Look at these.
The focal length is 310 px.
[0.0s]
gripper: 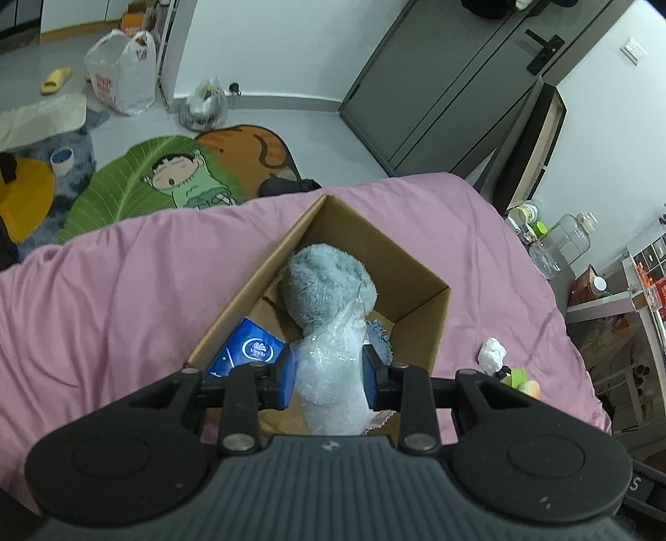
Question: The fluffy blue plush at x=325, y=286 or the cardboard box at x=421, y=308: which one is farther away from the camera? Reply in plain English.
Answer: Between the fluffy blue plush at x=325, y=286 and the cardboard box at x=421, y=308, the one lying at greater depth is the cardboard box.

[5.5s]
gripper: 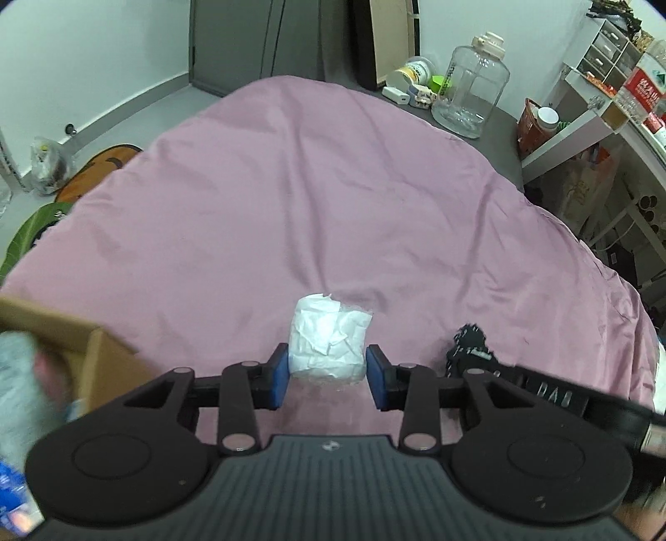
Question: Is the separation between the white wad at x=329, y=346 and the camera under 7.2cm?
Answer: No

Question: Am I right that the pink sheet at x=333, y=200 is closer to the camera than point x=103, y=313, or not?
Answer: No

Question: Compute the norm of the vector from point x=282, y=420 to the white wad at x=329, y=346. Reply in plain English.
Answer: A straight line from point x=282, y=420 to the white wad at x=329, y=346 would be 9.6cm long.

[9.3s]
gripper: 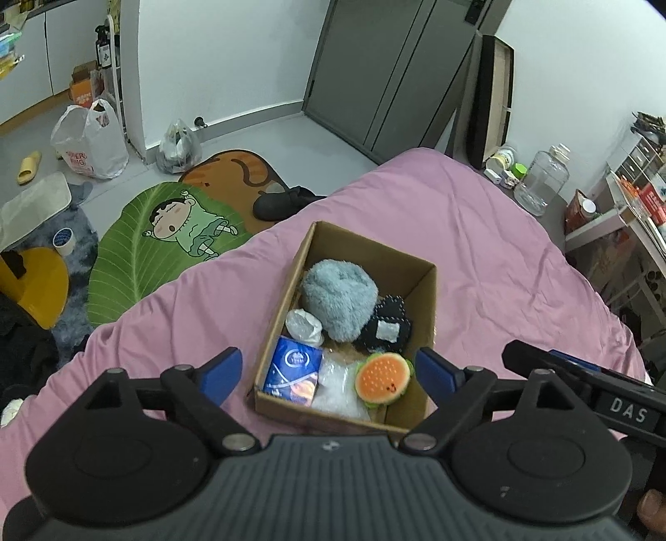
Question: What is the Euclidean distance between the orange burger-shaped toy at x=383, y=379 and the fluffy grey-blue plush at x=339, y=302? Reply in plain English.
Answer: The real-world distance between the orange burger-shaped toy at x=383, y=379 and the fluffy grey-blue plush at x=339, y=302 is approximately 9.0cm.

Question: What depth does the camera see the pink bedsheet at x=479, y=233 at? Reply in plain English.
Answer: In this image, the depth of the pink bedsheet at x=479, y=233 is roughly 55.2cm.

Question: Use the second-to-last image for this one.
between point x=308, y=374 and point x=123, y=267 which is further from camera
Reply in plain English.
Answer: Of point x=308, y=374 and point x=123, y=267, the camera is farther from point x=123, y=267.

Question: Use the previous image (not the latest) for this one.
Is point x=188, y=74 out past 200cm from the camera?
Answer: No

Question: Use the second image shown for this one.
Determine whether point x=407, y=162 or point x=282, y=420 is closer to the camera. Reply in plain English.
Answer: Of point x=407, y=162 and point x=282, y=420, the one in front from the camera's view is point x=282, y=420.

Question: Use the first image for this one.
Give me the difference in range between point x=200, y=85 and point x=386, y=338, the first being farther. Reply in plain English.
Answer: Relative to point x=386, y=338, point x=200, y=85 is further back by 58.6cm.

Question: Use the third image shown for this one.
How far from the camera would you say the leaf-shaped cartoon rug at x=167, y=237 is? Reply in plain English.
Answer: The camera's distance to the leaf-shaped cartoon rug at x=167, y=237 comes out to 91.0cm.

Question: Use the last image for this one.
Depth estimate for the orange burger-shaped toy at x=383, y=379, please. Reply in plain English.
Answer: From where the picture was taken, the orange burger-shaped toy at x=383, y=379 is about 29.6cm away.

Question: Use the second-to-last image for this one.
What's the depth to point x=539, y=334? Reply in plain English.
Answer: The camera depth at point x=539, y=334 is 27.6cm.

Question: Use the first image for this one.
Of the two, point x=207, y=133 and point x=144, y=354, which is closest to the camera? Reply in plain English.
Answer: Between point x=207, y=133 and point x=144, y=354, the one closer to the camera is point x=144, y=354.

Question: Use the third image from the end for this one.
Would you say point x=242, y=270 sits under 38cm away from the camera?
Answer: Yes

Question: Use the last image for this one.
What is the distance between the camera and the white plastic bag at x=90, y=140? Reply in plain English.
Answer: In camera coordinates, the white plastic bag at x=90, y=140 has a depth of 76.6cm.

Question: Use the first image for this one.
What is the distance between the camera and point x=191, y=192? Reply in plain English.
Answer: Point x=191, y=192 sits 86.7cm from the camera.

